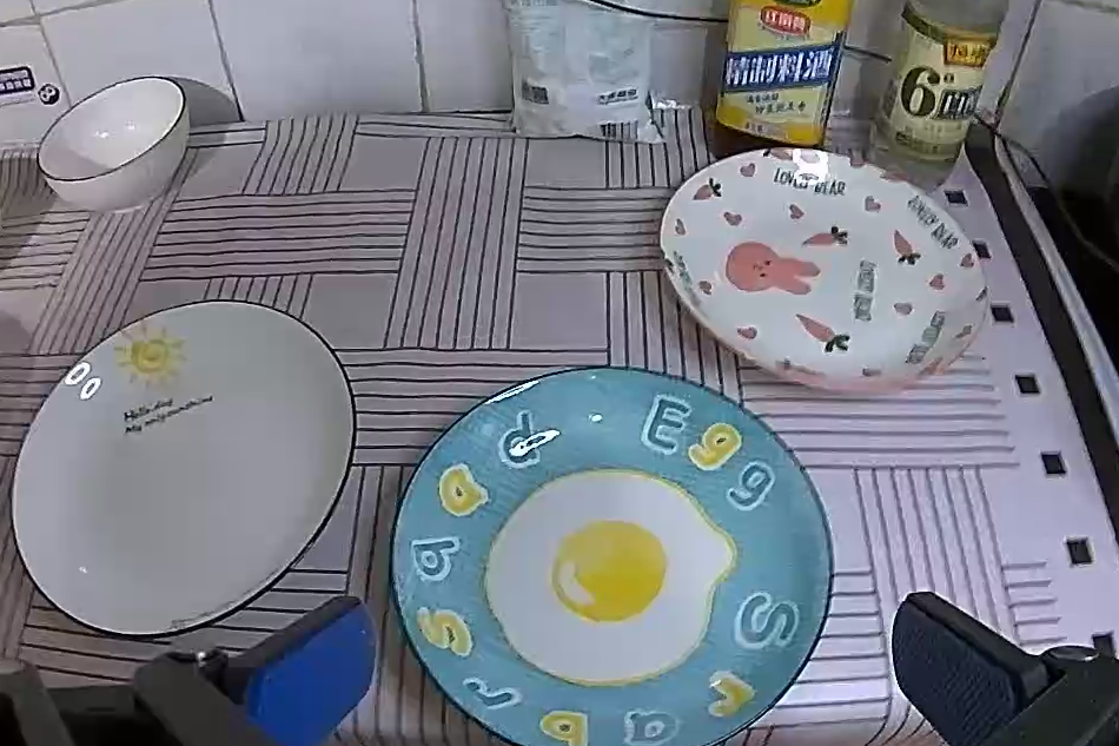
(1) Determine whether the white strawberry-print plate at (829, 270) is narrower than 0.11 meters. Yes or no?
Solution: No
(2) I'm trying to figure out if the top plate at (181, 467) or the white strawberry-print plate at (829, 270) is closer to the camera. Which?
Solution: The top plate
